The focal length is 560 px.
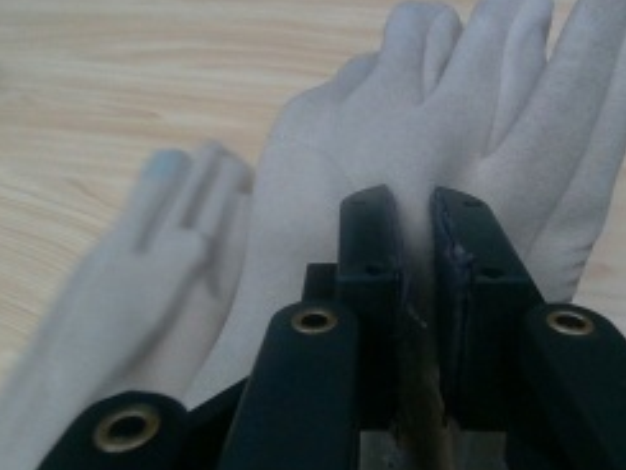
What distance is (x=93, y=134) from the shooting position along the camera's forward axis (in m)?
0.333

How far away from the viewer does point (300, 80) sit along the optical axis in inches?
13.23

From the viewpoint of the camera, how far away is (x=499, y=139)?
11.5 centimetres

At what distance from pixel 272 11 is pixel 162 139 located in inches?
5.45

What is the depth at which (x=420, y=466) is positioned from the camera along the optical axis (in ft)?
0.269

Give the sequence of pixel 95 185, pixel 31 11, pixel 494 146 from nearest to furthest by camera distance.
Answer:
1. pixel 494 146
2. pixel 95 185
3. pixel 31 11

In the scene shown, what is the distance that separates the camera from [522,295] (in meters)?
0.074

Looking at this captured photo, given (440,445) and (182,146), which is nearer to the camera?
(440,445)

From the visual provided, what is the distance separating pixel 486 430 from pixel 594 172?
0.072 meters

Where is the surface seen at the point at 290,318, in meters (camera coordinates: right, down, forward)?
(-0.003, 0.011, 0.072)

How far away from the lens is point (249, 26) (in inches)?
15.09

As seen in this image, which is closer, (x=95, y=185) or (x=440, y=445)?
(x=440, y=445)

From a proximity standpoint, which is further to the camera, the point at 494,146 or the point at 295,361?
the point at 494,146

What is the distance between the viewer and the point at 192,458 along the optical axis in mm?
59

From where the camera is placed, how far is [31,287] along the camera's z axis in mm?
268

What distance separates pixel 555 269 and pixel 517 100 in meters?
0.040

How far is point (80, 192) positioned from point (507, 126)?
25.0cm

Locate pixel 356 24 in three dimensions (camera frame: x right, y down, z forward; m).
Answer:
(0.029, -0.141, 0.365)

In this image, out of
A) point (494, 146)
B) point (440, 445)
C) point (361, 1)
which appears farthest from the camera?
point (361, 1)

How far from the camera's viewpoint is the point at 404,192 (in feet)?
0.344

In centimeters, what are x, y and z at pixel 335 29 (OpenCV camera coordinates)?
(1.6, -13.7, 36.4)

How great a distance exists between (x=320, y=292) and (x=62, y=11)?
441mm
